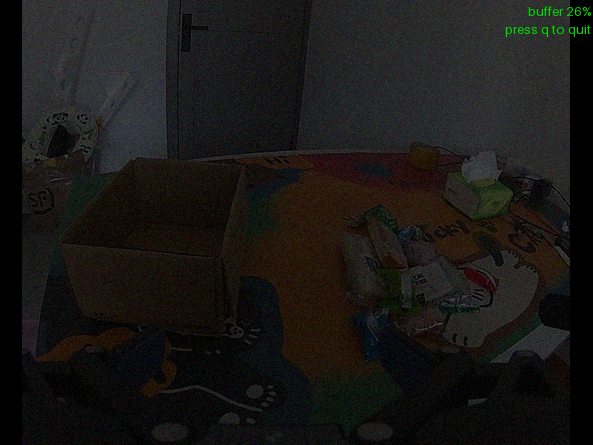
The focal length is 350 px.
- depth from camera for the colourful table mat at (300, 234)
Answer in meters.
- Roughly 0.51 meters.
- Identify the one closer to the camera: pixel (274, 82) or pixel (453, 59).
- Pixel (453, 59).
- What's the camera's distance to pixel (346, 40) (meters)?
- It's 1.68 meters away.
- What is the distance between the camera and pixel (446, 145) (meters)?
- Approximately 1.23 meters.
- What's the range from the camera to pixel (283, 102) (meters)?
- Estimated at 2.22 meters.
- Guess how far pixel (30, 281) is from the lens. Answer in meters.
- Somewhere near 1.26 meters.
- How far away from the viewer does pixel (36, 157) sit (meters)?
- Looks like 1.36 meters.
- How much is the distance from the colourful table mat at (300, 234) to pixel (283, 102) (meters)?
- That's roughly 1.89 meters.
